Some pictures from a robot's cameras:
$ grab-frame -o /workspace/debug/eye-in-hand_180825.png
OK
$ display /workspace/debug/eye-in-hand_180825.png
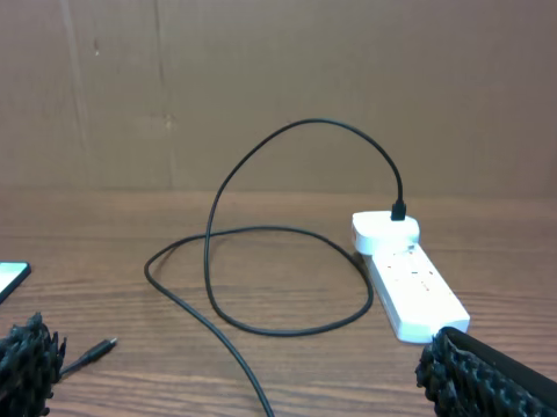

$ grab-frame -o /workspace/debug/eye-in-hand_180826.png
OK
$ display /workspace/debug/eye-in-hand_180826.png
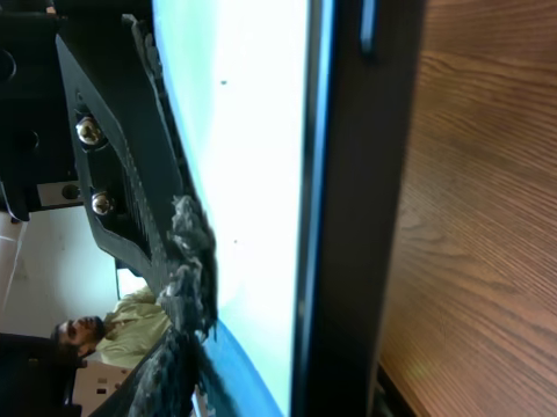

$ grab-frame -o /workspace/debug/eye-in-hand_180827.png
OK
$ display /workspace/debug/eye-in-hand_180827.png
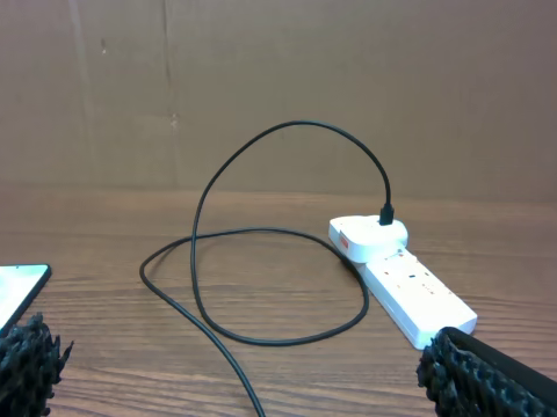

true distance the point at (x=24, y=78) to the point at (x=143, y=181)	24.4cm.
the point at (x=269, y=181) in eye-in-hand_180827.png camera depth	63.2cm.
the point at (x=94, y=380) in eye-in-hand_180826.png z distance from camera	32.0cm.
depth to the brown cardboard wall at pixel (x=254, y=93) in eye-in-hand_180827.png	57.2cm.
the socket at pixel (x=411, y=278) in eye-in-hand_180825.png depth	38.3cm.
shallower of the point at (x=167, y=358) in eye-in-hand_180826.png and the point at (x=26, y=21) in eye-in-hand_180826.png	The point at (x=167, y=358) in eye-in-hand_180826.png.
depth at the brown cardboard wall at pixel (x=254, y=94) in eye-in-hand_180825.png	56.3cm.
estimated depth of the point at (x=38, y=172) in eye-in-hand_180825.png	62.2cm.
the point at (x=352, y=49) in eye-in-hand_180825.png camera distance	53.4cm.
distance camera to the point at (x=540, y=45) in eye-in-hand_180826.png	28.4cm.
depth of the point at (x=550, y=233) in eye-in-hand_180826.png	28.2cm.
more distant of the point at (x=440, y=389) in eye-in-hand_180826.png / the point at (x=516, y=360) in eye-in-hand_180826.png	The point at (x=440, y=389) in eye-in-hand_180826.png.
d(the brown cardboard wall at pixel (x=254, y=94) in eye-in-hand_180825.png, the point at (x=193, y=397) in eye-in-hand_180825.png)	42.4cm.
